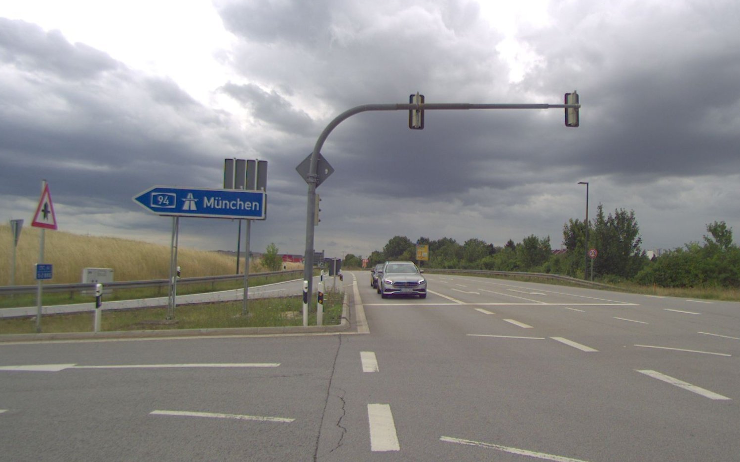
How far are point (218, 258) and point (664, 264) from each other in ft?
109

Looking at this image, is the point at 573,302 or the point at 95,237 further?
the point at 95,237

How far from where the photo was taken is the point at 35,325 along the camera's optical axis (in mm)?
12216

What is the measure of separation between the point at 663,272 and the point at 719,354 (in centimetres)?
2766

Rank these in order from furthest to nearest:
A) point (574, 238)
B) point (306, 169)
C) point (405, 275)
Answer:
point (574, 238) → point (405, 275) → point (306, 169)

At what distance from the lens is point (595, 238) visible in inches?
1537

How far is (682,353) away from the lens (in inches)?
288

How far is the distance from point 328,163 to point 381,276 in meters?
6.72

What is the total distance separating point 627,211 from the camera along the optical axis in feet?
123

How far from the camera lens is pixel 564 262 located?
43.6 m

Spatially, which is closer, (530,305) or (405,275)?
(530,305)

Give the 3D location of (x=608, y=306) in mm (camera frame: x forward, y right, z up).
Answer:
(14832, 7572, -2290)

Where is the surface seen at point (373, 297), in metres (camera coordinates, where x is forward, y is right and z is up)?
(17.93, 0.16, -2.37)

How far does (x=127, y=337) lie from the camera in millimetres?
9452

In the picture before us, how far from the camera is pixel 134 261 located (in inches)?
1228

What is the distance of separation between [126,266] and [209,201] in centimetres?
1773

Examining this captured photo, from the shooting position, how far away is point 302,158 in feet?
46.6

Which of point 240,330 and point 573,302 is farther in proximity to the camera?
point 573,302

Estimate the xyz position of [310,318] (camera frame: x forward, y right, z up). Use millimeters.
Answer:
(11689, -1410, -2011)

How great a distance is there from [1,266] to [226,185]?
1668cm

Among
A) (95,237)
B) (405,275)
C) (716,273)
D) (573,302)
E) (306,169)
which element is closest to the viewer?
(306,169)

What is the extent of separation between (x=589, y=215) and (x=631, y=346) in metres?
35.6

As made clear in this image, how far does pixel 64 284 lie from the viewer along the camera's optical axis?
20582 mm
